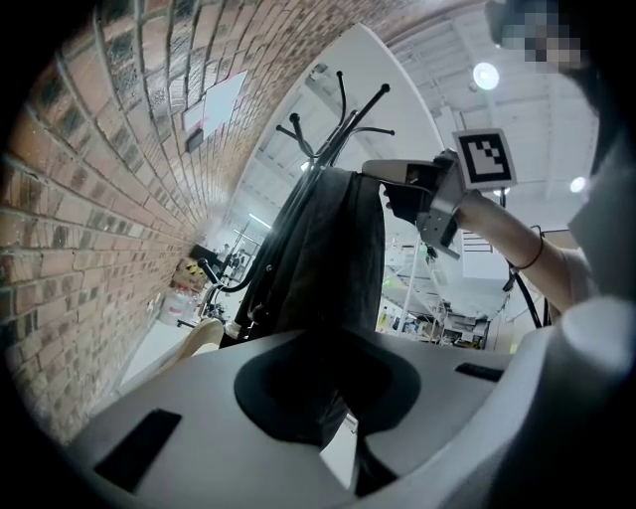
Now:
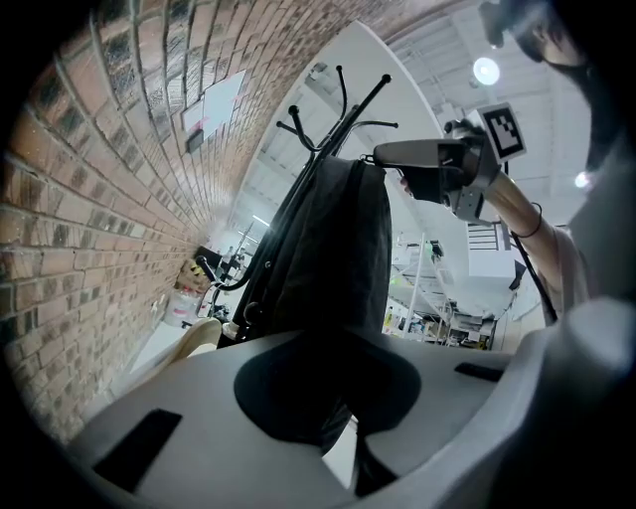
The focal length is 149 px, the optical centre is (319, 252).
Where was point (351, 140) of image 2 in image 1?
[349, 144]
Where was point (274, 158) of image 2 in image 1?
[272, 157]
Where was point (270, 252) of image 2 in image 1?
[272, 255]
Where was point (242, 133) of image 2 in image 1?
[241, 132]
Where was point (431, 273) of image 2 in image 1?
[426, 275]
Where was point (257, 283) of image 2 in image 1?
[259, 285]
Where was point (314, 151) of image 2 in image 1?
[313, 157]
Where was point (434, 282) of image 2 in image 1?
[428, 283]
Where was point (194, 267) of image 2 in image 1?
[189, 266]
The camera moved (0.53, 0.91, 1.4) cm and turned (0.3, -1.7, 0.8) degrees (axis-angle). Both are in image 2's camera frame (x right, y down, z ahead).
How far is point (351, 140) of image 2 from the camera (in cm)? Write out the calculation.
In image 1: (349, 144)
Lens distortion: too large to triangulate
Depth by eye ~ 154.2 cm
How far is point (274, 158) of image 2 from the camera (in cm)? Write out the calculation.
In image 1: (272, 157)
Lens distortion: too large to triangulate
Depth by eye ~ 225.2 cm
